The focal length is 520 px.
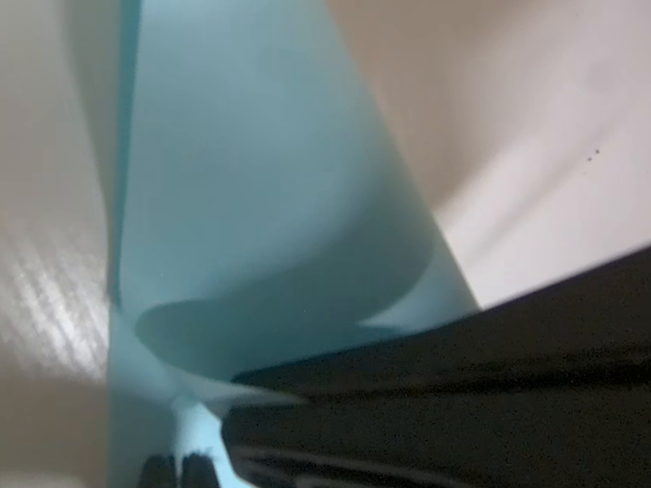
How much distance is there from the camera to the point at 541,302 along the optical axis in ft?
0.300

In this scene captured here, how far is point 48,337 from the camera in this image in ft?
0.266

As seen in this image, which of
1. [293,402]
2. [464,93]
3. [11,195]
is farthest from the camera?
[464,93]

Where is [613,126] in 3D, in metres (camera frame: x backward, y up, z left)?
(-0.206, 0.039, -0.092)

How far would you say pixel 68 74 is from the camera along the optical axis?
0.068 m

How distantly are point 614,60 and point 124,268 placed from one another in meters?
0.176

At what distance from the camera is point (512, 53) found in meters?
0.151

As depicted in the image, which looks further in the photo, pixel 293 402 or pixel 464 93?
pixel 464 93

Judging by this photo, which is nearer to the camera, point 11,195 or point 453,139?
point 11,195

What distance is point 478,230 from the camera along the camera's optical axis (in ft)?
0.527

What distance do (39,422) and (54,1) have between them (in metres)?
0.066

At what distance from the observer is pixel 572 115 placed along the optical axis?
0.602ft

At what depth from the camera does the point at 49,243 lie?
7.6 centimetres

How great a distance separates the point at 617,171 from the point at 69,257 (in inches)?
7.85

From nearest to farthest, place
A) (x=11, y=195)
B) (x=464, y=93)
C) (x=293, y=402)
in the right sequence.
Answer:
1. (x=11, y=195)
2. (x=293, y=402)
3. (x=464, y=93)

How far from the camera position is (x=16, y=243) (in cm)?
7.2

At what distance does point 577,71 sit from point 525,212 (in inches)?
1.68

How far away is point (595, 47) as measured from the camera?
0.184 metres

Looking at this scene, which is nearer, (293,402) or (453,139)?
(293,402)

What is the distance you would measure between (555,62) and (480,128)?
3.7cm

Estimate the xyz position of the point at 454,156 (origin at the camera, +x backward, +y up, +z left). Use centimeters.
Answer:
(-14.4, 2.1, -3.0)

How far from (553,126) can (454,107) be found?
0.168 ft

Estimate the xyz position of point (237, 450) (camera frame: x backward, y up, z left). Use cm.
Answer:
(-8.9, -3.2, 1.5)
